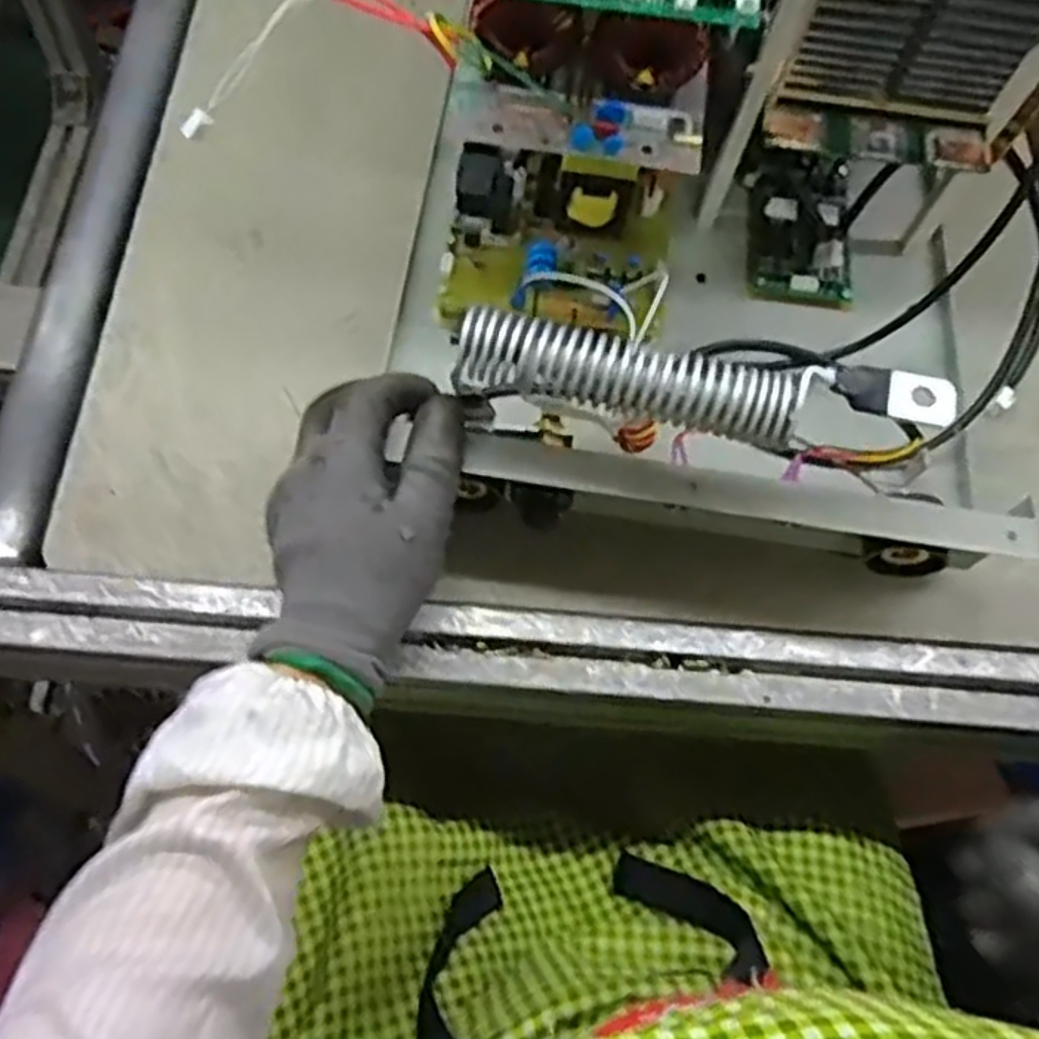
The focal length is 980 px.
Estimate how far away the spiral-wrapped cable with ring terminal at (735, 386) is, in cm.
40.2
